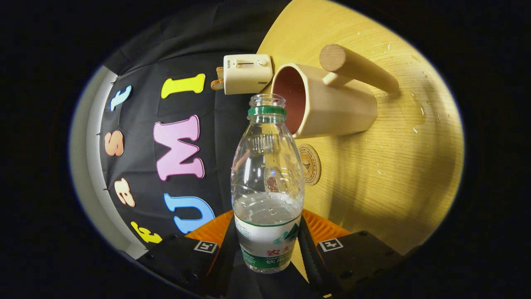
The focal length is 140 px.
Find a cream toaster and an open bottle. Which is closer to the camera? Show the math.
Cream toaster: at (247, 73), depth: about 33.0 cm
Open bottle: at (268, 182), depth: about 9.3 cm
Depths: 9.3 < 33.0
Closer: open bottle
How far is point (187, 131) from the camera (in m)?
0.569
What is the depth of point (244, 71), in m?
0.324
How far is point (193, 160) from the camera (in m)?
0.593
